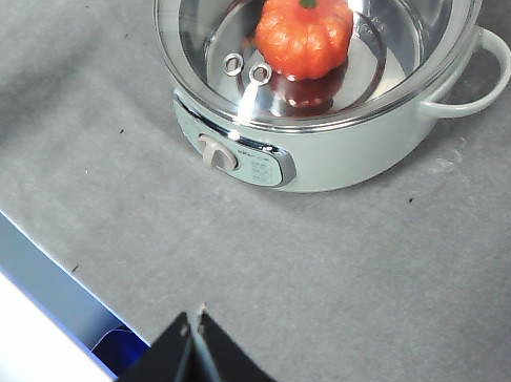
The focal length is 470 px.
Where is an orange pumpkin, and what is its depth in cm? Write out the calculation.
Location: (303, 36)
Edge pixels: (253, 41), (353, 30)
Span in the image = √((353 − 253)² + (41 − 30)²) = 101 px
Actual span ≈ 8.2 cm
Distance = focal length × actual span ÷ span in the image = 470 × 8.2 ÷ 101 = 38.2 cm
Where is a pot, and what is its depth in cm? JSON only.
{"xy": [322, 140], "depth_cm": 33.8}
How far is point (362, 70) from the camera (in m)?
0.455
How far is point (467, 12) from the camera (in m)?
0.331
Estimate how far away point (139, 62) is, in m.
0.545
